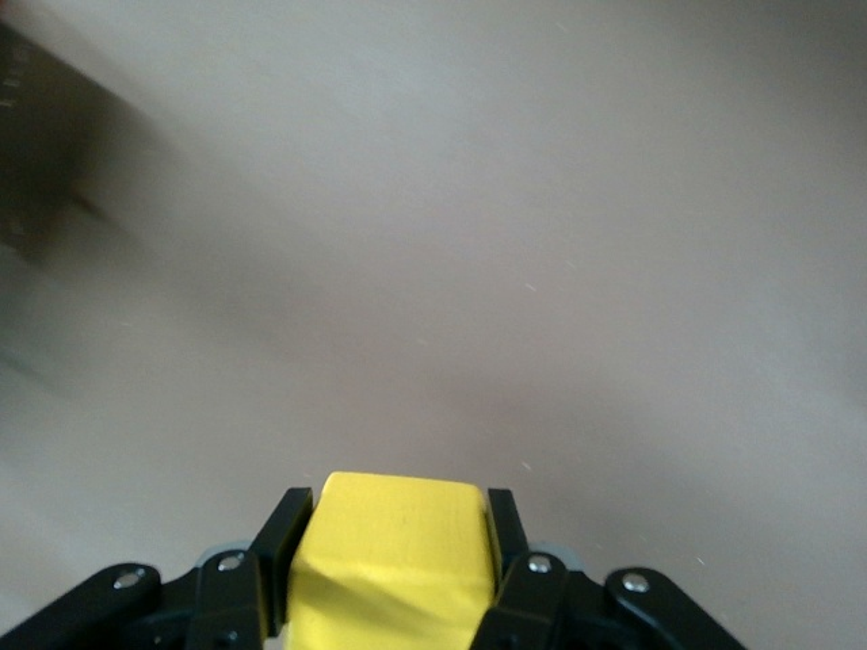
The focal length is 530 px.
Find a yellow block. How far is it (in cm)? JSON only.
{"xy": [393, 569], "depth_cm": 12.0}
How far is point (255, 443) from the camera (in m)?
0.460
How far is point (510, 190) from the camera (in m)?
0.398
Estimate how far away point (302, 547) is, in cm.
12.5
